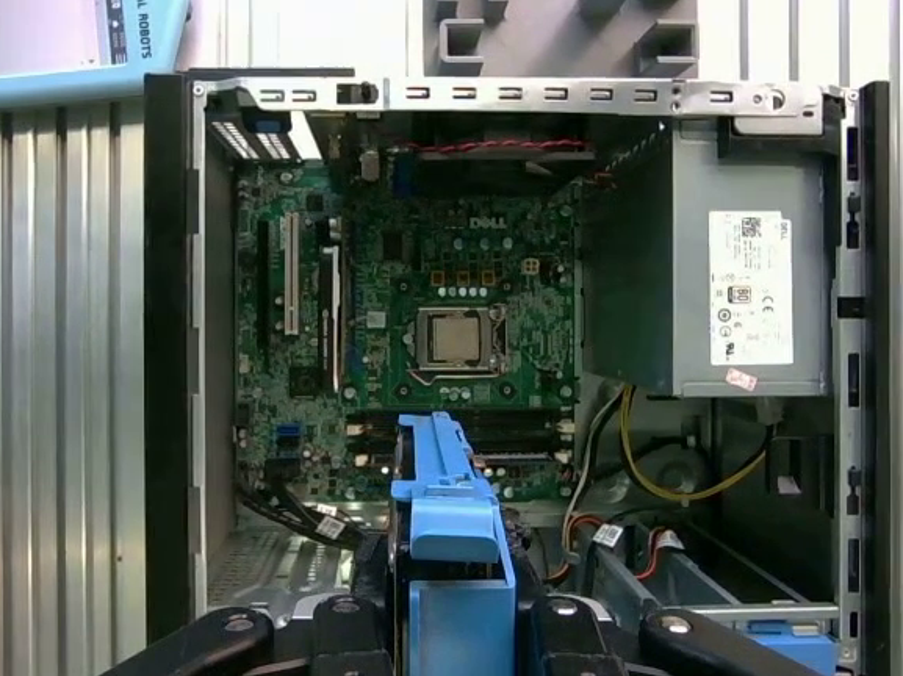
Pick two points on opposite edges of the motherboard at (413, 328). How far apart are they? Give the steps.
Real size ≈ 24.4 cm
Edges: (237, 328), (575, 328)
Apparent size = 575 - 237 = 338 px
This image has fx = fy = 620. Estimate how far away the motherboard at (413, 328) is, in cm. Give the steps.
Depth = focal length × real size / apparent size = 620 × 24.4 / 338 = 44.8 cm
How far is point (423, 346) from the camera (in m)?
0.442
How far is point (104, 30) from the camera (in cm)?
42.6
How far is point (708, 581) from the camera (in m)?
0.351
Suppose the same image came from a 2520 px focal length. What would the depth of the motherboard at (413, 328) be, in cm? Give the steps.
Depth = focal length × real size / apparent size = 2520 × 24.4 / 338 = 181.9 cm
